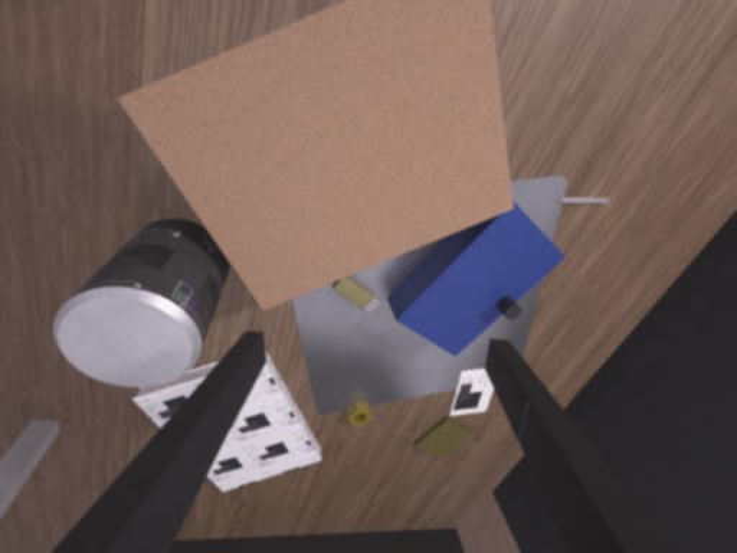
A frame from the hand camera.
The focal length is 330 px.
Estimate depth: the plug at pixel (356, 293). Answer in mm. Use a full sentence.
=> Measured from the camera, the plug at pixel (356, 293) is 321 mm away.
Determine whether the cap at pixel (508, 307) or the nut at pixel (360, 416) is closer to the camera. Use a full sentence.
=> Out of the cap at pixel (508, 307) and the nut at pixel (360, 416), closest to the camera is the cap.
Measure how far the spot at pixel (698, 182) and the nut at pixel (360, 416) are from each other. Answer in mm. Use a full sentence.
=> The direct distance between the spot at pixel (698, 182) and the nut at pixel (360, 416) works out to 449 mm.
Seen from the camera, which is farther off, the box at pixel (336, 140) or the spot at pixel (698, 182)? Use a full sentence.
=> As for the box at pixel (336, 140) and the spot at pixel (698, 182), the farther away is the spot at pixel (698, 182).
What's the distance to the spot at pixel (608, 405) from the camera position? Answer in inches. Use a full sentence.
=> From where the picture was taken, the spot at pixel (608, 405) is about 22.5 in away.
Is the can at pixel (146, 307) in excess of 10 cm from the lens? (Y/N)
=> Y
